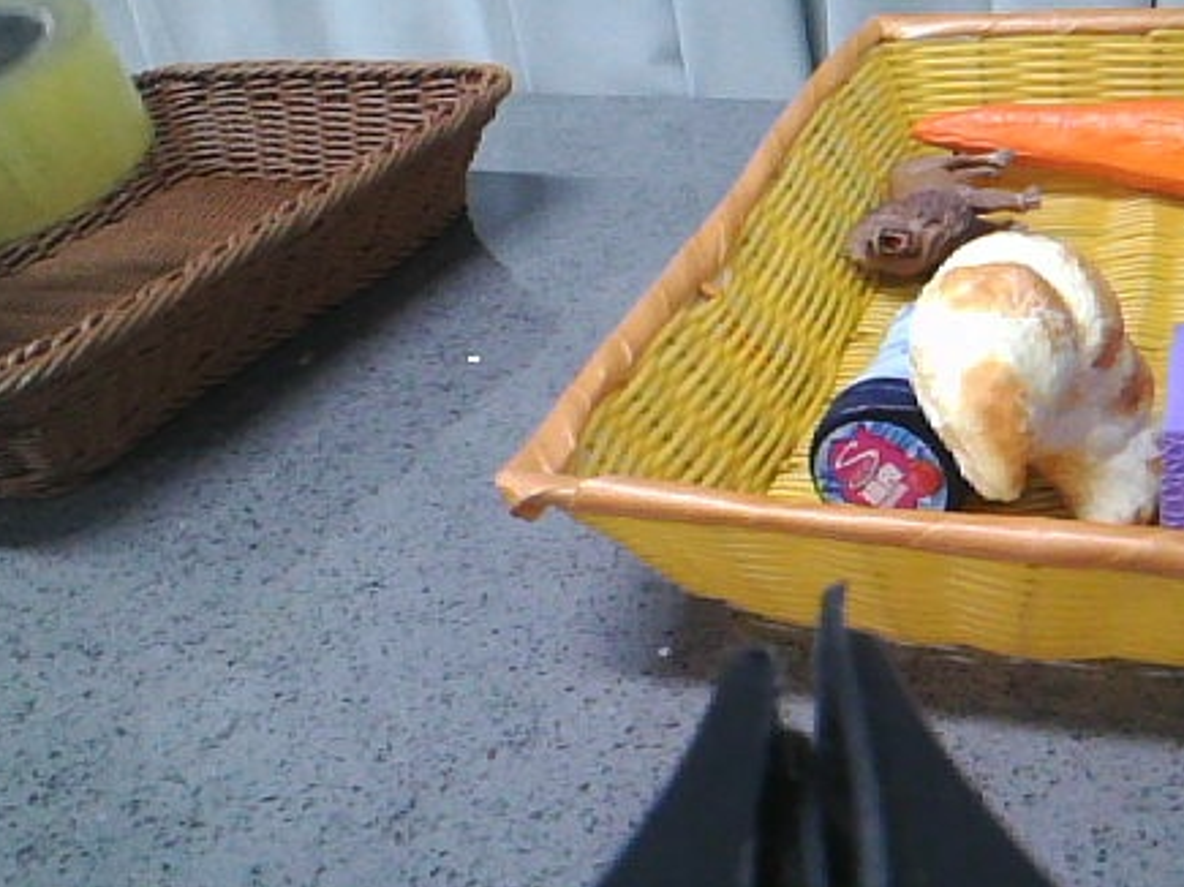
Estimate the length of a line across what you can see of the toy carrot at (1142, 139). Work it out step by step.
True size ≈ 3.8 cm
Endpoints: (1140, 189), (1145, 100)
Apparent size = √((1145 - 1140)² + (189 - 100)²) = 89 px
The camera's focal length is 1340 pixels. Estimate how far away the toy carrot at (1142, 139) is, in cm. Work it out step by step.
Distance from the camera = focal length · true size / apparent size = 1340 · 3.8 / 89 = 57.2 cm
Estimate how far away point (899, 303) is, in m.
0.53
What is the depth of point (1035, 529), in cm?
29.9
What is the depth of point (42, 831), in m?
0.34
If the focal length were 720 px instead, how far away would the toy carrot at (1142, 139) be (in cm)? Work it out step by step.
Distance from the camera = focal length · true size / apparent size = 720 · 3.8 / 89 = 30.7 cm
